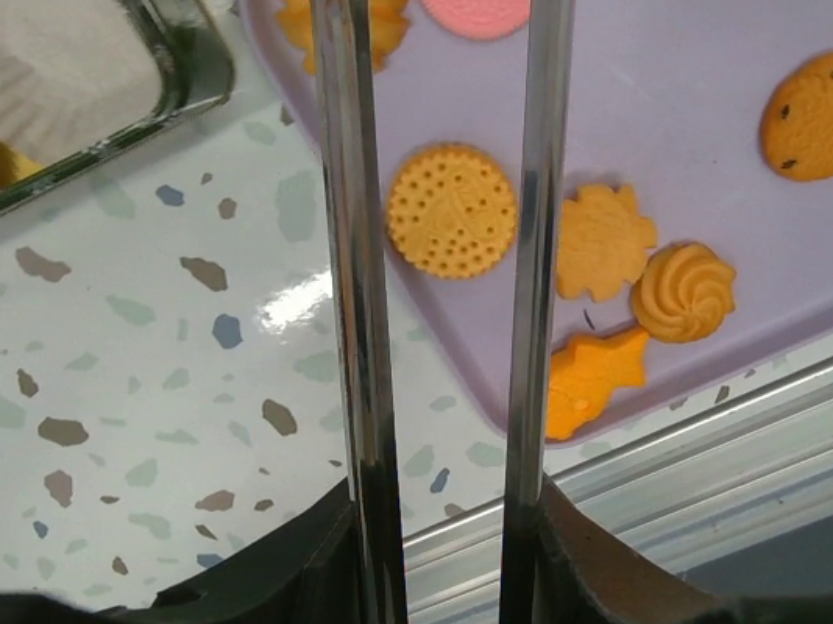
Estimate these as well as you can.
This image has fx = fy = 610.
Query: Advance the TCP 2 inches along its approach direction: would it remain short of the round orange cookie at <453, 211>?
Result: Yep
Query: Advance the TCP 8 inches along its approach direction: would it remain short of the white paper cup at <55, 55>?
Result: Nope
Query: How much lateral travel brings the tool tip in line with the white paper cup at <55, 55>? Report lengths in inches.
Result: 5.2 inches left
